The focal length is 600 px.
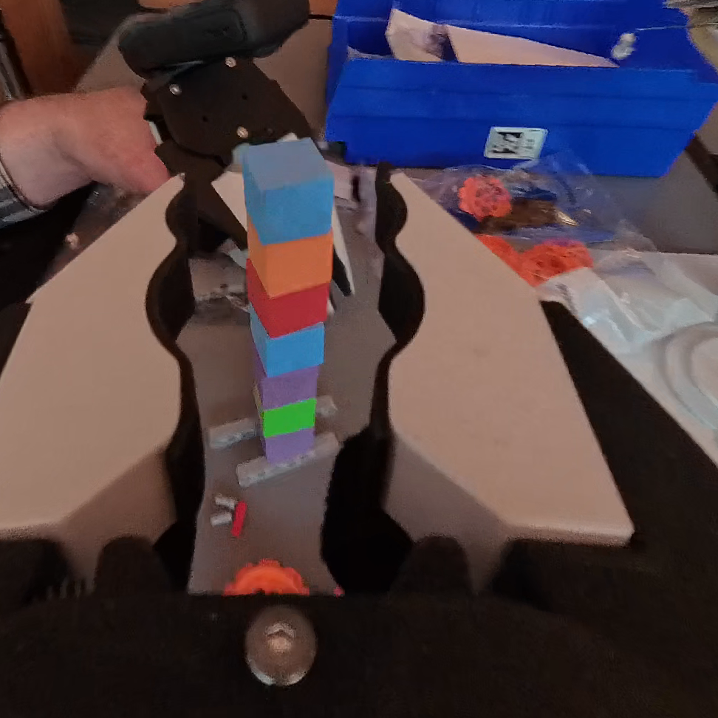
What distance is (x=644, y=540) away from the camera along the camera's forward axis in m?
0.07

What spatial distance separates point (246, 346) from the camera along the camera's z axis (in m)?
0.37

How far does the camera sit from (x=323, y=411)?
13.41 inches

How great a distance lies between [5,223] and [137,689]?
1.313 feet

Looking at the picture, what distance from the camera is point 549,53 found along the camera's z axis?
1.826 ft

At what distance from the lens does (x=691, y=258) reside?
0.44 m

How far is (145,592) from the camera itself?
0.193 ft

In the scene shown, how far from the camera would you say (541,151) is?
1.567ft

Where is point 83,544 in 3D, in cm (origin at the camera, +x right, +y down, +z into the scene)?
(-3.0, 1.9, 6.6)

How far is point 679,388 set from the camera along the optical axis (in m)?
0.37

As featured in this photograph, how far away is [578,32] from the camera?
0.58 m

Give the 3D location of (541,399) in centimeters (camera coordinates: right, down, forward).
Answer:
(2.3, 0.4, 8.3)

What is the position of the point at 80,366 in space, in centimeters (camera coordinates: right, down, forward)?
(-3.8, 0.0, 7.9)
